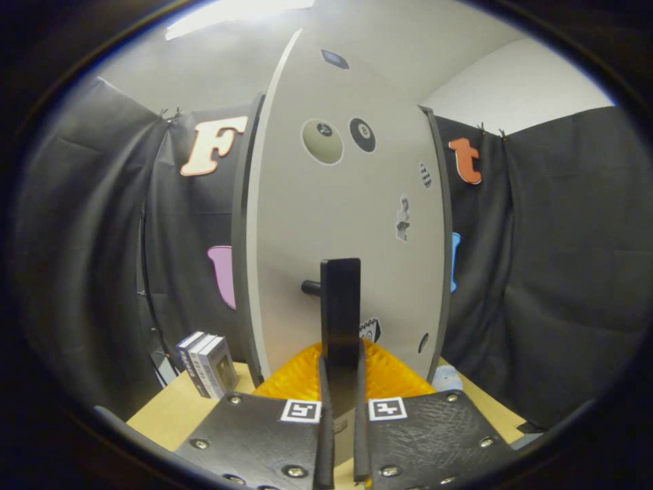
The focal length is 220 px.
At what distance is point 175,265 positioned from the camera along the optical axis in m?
0.72

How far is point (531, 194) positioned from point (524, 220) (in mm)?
159

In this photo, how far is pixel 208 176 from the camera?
0.73 m

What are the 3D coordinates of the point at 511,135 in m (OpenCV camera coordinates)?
(0.996, -0.729, 0.757)

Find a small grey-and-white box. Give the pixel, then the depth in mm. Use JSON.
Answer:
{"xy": [206, 365], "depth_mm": 488}

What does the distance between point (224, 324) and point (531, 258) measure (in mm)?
1387

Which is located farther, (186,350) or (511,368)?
(511,368)

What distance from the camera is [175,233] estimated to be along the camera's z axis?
2.376 feet

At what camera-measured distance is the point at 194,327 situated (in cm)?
72.5

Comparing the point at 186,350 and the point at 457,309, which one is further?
the point at 457,309

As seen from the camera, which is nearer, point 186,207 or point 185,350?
point 185,350

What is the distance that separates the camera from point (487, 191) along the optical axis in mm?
853

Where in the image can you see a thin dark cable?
(146,286)

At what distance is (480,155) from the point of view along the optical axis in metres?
0.85

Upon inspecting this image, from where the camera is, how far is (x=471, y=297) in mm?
860

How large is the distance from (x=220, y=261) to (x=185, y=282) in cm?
18.8

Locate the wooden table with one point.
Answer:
(178, 415)

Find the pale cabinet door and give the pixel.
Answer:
(342, 224)

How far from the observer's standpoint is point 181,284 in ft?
2.37

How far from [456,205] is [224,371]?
1.17 meters

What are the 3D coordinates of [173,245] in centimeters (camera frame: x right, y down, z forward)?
(-60.1, -0.6, 72.3)
